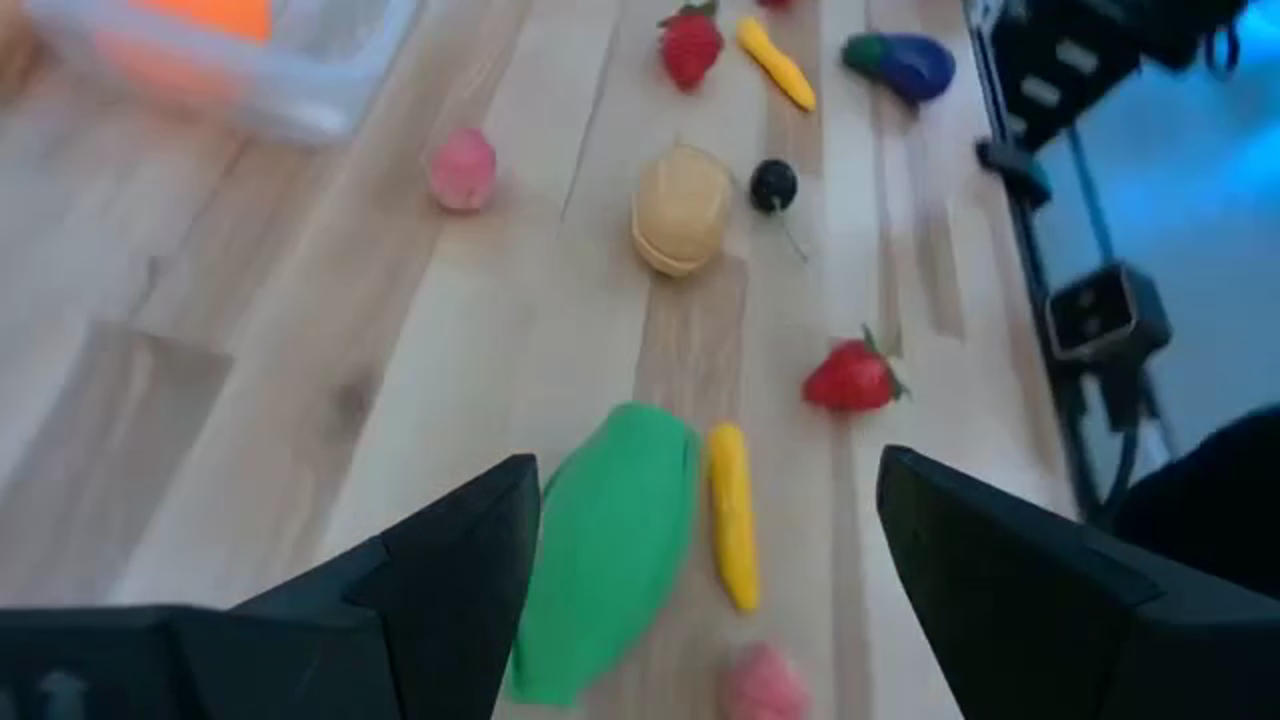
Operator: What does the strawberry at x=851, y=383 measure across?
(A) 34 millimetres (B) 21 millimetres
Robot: (A)
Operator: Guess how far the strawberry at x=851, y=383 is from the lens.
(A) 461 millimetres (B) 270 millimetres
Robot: (B)
